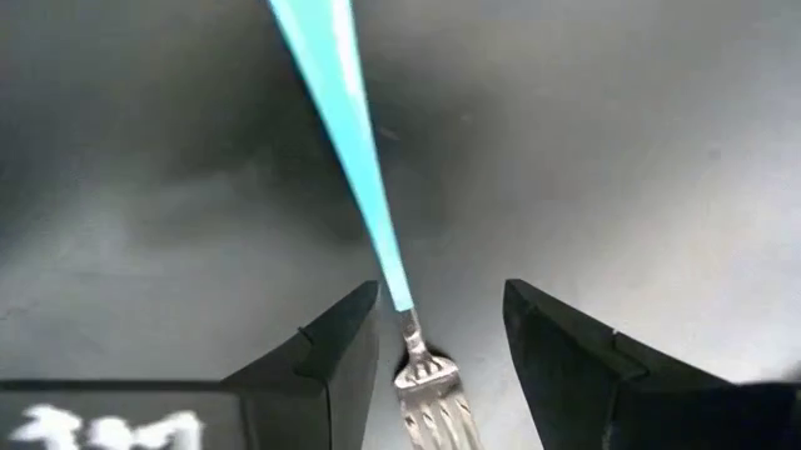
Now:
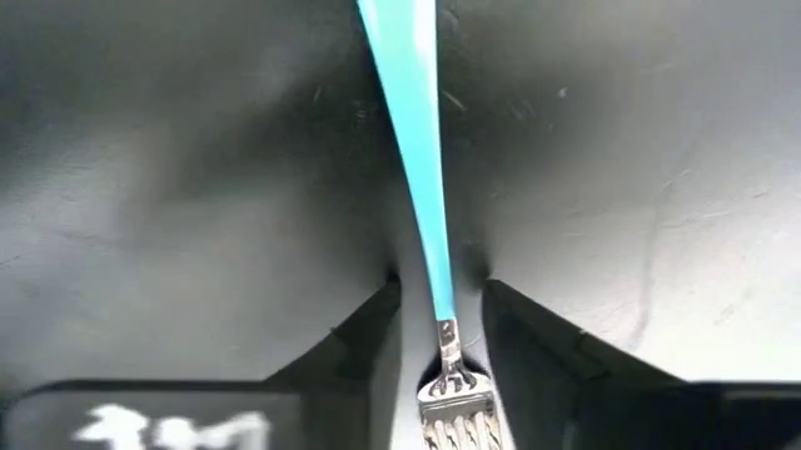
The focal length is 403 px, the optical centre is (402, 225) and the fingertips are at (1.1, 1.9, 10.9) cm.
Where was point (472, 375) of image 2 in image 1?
[438, 360]
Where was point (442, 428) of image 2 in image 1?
[418, 407]
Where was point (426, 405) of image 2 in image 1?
[402, 390]
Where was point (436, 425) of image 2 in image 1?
[413, 406]
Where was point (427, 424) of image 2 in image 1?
[405, 406]
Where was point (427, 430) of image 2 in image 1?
[405, 412]
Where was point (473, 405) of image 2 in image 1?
[443, 386]
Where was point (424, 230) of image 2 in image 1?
[376, 237]
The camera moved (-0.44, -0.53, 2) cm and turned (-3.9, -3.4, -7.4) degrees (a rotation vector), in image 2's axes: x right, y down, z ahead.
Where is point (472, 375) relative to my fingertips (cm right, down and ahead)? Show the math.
Same point in image 1: (438, 360)
Lens distortion: small
With the camera's turn undone = (438, 360) rotated by (3.9, 3.4, 7.4) degrees = (445, 336)
Parallax in y = 336 - 375 = -39 px
Pixels from centre = 336 - 225 = 111 px
Depth = (focal length * move down - pixels from centre * move ahead) / parallax = (403 * (-0.53) - 111 * 2) / (-39) = (-213.59 - 222) / (-39) = -435.59 / (-39) = 11.2 cm
Right of the camera = (x - centre x) * depth / focal length = (472 - 402) * 11.2 / 403 = 1.9 cm
Down from the camera = (y - centre y) * depth / focal length = (375 - 225) * 11.2 / 403 = 4.2 cm
From the fingertips = (right, down, depth) - fingertips = (1.9, 4.2, 11.2) - (1.1, 1.9, 10.9) = (0.8, 2.3, 0.3) cm
Between the fingers? no
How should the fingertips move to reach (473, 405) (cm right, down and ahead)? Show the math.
Same point in image 1: (443, 386)
Lens distortion: small
With the camera's turn undone = (443, 386) rotated by (3.9, 3.4, 7.4) degrees = (447, 361)
Parallax in y = 361 - 405 = -44 px
Pixels from centre = 361 - 225 = 136 px
Depth = (focal length * move down - pixels from centre * move ahead) / parallax = (403 * (-0.53) - 136 * 2) / (-44) = (-213.59 - 272) / (-44) = -485.59 / (-44) = 11.0 cm
Right of the camera = (x - centre x) * depth / focal length = (473 - 402) * 11.0 / 403 = 1.9 cm
Down from the camera = (y - centre y) * depth / focal length = (405 - 225) * 11.0 / 403 = 4.9 cm
From the fingertips = (right, down, depth) - fingertips = (1.9, 4.9, 11.0) - (1.1, 1.9, 10.9) = (0.8, 3.0, 0.1) cm
Between the fingers? no
